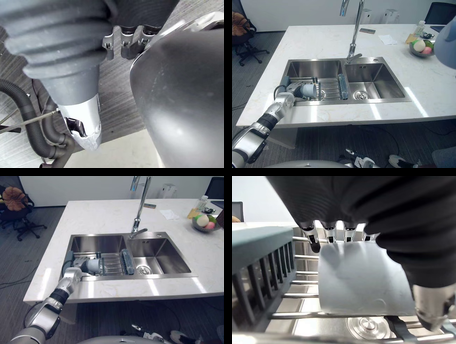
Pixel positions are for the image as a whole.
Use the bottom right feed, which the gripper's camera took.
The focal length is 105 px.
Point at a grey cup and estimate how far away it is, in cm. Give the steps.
Pixel: (361, 277)
Endpoints: (366, 241), (366, 315)
Size in the image = 315 - 241 = 74 px
Real size ≈ 7.9 cm
Depth = focal length · real size / size in the image = 105 · 7.9 / 74 = 11.2 cm
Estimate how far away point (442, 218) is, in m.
0.047
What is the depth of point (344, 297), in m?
0.101
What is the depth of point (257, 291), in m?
0.087
